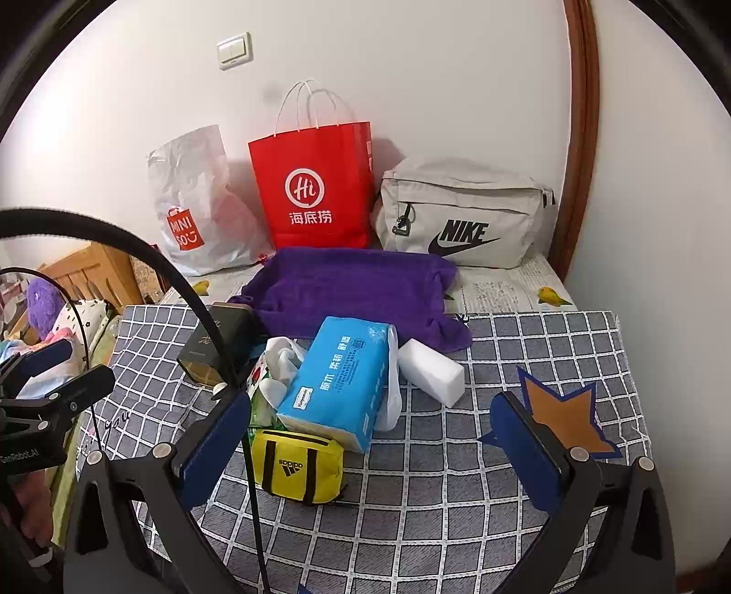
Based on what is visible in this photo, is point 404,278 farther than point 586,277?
No

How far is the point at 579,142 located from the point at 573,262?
324mm

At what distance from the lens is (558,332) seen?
367mm

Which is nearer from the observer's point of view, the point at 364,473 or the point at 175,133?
the point at 364,473

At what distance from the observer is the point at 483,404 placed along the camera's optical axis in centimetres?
31.4

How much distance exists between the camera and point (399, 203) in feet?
1.667

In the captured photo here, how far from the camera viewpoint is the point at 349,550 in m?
0.197

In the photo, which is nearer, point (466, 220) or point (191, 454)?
point (191, 454)

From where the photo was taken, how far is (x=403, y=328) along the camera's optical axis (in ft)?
1.230

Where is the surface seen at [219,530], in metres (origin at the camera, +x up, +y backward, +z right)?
(-0.237, -0.201, -0.168)

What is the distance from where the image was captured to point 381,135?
0.530m

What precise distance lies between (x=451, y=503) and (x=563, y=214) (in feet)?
2.325

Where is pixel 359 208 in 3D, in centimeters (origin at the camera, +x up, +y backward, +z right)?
(20.6, -52.8, -2.7)

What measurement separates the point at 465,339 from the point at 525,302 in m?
0.162

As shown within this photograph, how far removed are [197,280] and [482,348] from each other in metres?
0.627

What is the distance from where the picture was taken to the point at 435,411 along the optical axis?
31.4 centimetres

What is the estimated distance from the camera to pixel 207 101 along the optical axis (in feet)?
1.511

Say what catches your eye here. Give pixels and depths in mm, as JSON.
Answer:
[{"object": "blue tissue pack", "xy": [338, 384], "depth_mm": 287}, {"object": "yellow pouch", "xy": [299, 466], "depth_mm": 250}, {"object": "purple towel", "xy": [357, 293], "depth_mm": 494}]
